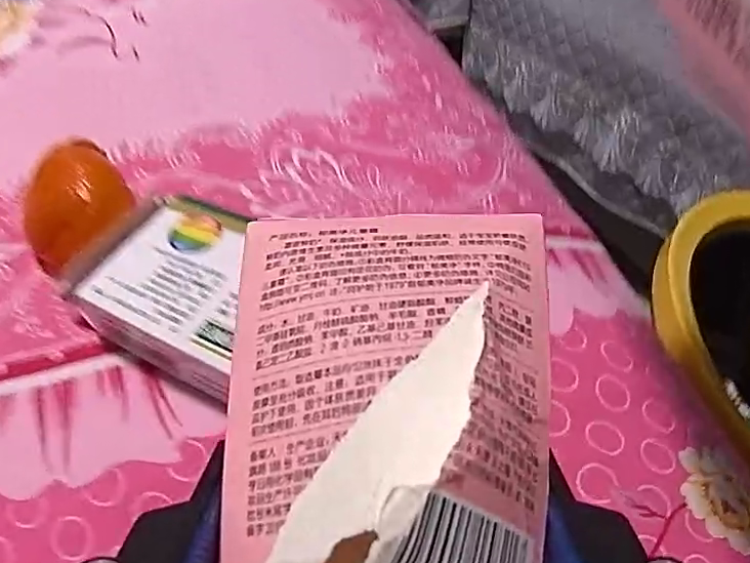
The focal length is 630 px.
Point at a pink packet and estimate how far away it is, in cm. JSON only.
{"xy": [331, 383], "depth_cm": 10.2}
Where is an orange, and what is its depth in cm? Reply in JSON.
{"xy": [75, 197], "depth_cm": 23.8}
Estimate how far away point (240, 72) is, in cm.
35.9
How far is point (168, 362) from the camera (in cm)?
20.8
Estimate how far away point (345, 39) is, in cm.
39.8
